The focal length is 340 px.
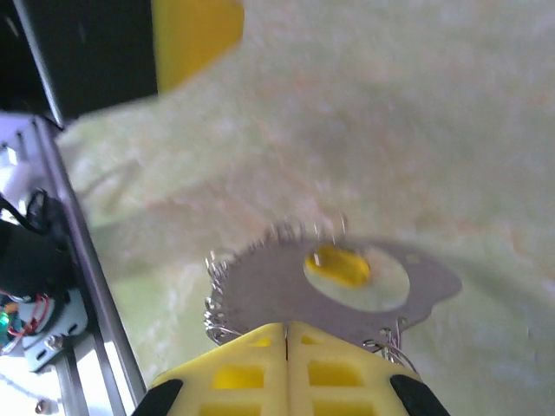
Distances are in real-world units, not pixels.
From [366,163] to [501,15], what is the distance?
19.6 centimetres

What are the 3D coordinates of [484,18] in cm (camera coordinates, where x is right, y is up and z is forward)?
(19.4, 18.0, 31.6)

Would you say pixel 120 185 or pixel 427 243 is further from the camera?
pixel 120 185

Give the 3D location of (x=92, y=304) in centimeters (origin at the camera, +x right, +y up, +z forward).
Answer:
(-17.7, -9.1, 31.6)

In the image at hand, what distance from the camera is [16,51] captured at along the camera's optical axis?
10.1 cm

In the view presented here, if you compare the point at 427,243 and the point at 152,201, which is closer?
the point at 427,243

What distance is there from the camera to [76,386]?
282mm

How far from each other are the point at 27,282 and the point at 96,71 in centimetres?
29.9

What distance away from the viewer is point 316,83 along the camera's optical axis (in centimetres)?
35.5

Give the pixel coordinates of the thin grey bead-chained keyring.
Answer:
(260, 284)

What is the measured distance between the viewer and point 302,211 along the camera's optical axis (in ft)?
0.938

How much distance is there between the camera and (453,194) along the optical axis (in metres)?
0.247

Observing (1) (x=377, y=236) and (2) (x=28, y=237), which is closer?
(1) (x=377, y=236)

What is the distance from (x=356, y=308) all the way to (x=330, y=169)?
0.397ft

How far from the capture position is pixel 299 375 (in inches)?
2.54

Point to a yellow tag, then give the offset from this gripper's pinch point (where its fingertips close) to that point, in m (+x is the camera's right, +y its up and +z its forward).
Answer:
(336, 264), offset (0.040, -0.004, 0.153)

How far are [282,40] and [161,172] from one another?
8.55 inches

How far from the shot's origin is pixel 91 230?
367mm

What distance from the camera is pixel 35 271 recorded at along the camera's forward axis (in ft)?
1.017
